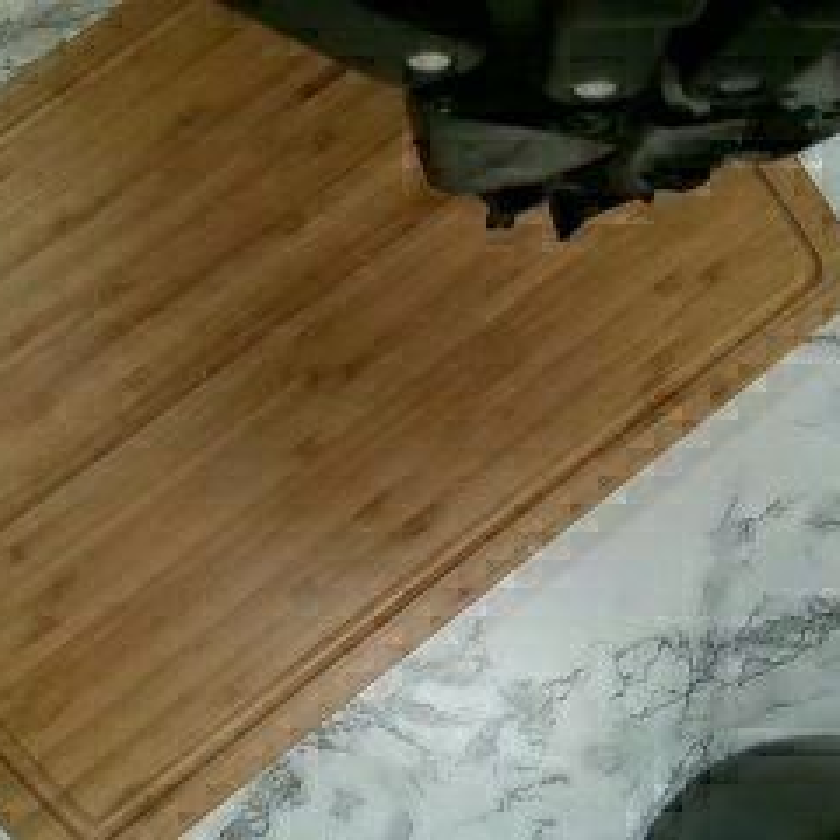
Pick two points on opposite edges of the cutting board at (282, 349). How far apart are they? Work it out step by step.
True size ~ 29.3 cm
Endpoints: (50, 57), (477, 594)
Apparent size = sqrt((477 - 50)**2 + (594 - 57)**2) = 686 px
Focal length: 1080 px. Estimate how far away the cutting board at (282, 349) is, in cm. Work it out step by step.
Distance = focal length * true size / apparent size = 1080 * 29.3 / 686 = 46.1 cm
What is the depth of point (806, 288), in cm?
43.9
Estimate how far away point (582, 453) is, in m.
0.430
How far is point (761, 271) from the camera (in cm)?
44.1
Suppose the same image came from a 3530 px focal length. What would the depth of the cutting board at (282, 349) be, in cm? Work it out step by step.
Distance = focal length * true size / apparent size = 3530 * 29.3 / 686 = 150.8 cm
